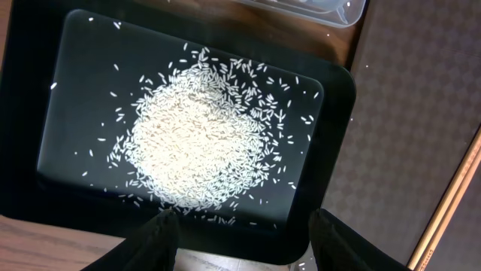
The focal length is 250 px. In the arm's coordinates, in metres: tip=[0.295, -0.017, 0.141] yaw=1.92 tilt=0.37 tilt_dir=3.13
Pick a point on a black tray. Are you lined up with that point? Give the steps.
Black tray: pixel (45, 203)
Where the gripper would land: (221, 153)
Offset right in the picture ≈ -0.154 m
Offset up in the picture ≈ -0.041 m
Picture right, in the arm's axes = (cos(yaw), sin(yaw)) = (cos(1.92), sin(1.92)) = (-0.342, 0.940)
Picture up, in the arm's axes = (-sin(yaw), cos(yaw)) = (-0.940, -0.342)
Move = offset right * picture right + offset up * picture up = -0.154 * (-0.342, 0.940) + (-0.041) * (-0.940, -0.342) = (0.091, -0.131) m
Goal = tip + move = (0.295, -0.017) + (0.091, -0.131) = (0.386, -0.148) m
Distance to move = sqrt(0.091^2 + (-0.131)^2) = 0.160 m
Lined up (within 0.02 m)? 0.160 >= 0.02, so no
